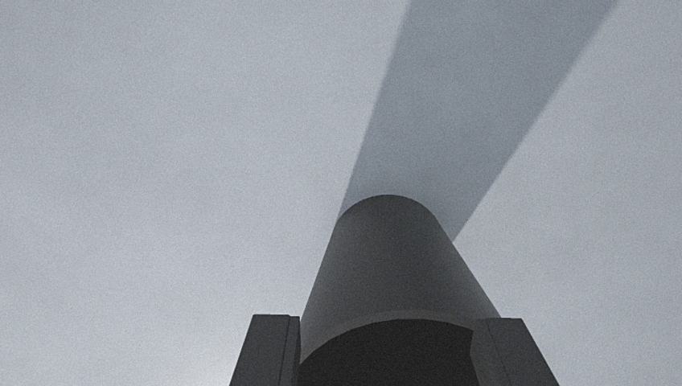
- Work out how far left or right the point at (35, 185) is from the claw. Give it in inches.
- 6.4 in to the left, more or less.
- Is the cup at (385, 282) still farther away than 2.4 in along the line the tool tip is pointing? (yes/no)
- no
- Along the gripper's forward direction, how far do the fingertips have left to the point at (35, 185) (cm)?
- The point at (35, 185) is 12.6 cm ahead.
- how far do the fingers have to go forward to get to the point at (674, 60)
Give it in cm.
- 12.3 cm or so.
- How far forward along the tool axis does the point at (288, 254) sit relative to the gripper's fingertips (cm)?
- 12.3 cm along the approach axis.
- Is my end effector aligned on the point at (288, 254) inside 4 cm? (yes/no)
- no
